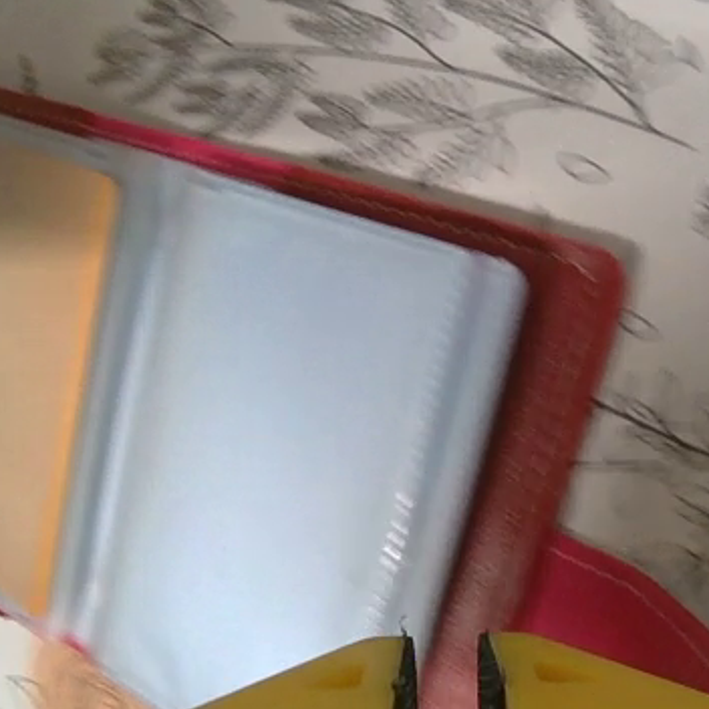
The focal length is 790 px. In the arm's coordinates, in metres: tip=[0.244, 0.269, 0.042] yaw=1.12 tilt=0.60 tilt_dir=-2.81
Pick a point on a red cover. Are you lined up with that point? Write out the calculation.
Red cover: pixel (575, 278)
Spot straight below the gripper: (522, 605)
Error right in the image ≈ 0.008 m
Error up in the image ≈ 0.048 m
Image right, in the arm's axes = (cos(yaw), sin(yaw)) = (cos(1.12), sin(1.12)) = (0.436, 0.900)
Image up, in the arm's axes = (-sin(yaw), cos(yaw)) = (-0.900, 0.436)
Move = error right * image right + error up * image up = 0.008 * (0.436, 0.900) + 0.048 * (-0.900, 0.436) = (-0.040, 0.028) m
New position = tip + move = (0.244, 0.269) + (-0.040, 0.028) = (0.204, 0.297) m
Distance to move = sqrt((-0.040)^2 + 0.028^2) = 0.049 m
Lined up (within 0.02 m)? 0.049 >= 0.02, so no
